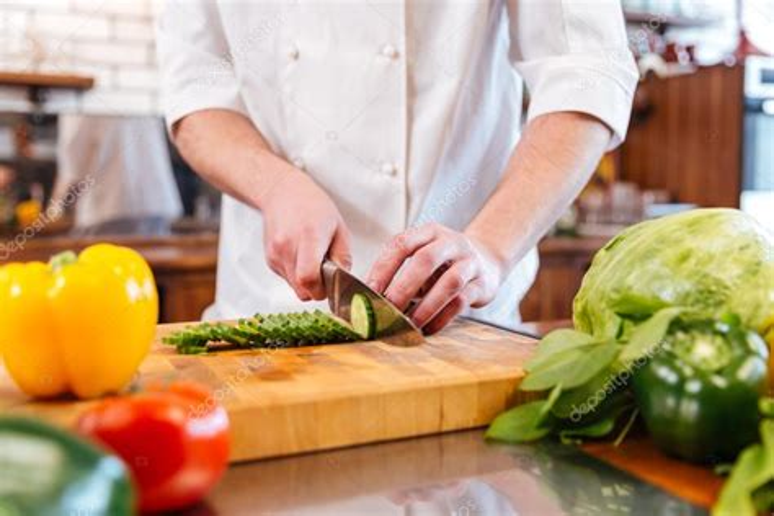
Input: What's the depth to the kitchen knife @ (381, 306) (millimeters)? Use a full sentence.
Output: The distance between the lens and the kitchen knife @ (381, 306) is 1138 mm.
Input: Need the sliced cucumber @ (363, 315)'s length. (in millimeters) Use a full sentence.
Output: In the real world, the longest dimension of the sliced cucumber @ (363, 315) is about 39 mm.
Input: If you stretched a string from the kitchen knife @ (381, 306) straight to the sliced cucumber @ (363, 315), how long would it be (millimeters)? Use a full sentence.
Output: The estimated distance from the sliced cucumber @ (363, 315) to the kitchen knife @ (381, 306) is 26 mm.
